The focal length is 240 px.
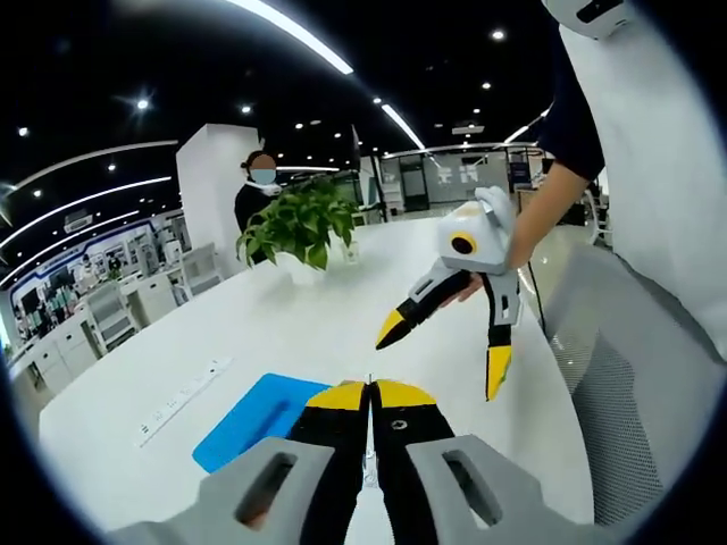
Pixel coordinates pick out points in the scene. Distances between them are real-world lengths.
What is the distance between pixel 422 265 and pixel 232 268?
284.2 cm

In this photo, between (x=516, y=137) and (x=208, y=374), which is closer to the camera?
(x=208, y=374)

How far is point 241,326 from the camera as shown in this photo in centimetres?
54.3

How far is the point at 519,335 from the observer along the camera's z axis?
0.335m

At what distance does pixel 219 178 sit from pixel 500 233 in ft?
11.058

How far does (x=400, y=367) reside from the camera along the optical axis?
33.7 cm

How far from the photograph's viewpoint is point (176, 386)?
316mm

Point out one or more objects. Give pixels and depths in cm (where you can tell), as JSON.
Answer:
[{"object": "white worktop", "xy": [285, 329], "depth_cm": 50.1}, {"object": "blue container", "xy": [257, 422], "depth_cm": 24.1}, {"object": "thin tweezers", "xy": [366, 449]}, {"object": "person", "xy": [259, 186], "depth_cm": 139.8}]

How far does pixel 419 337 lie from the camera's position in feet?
1.310

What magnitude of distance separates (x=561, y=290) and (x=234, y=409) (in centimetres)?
52.7

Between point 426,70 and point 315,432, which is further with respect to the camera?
point 426,70

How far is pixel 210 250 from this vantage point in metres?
2.166

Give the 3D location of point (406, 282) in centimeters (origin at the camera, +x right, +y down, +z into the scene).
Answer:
(10.2, 2.5, 64.7)

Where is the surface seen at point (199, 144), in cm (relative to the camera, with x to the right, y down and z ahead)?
(-234.4, -177.6, 235.1)

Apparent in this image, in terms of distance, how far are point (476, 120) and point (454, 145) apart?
88.6 centimetres

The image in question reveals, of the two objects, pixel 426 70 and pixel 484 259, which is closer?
pixel 484 259

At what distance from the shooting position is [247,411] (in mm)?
234

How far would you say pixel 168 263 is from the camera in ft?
7.593
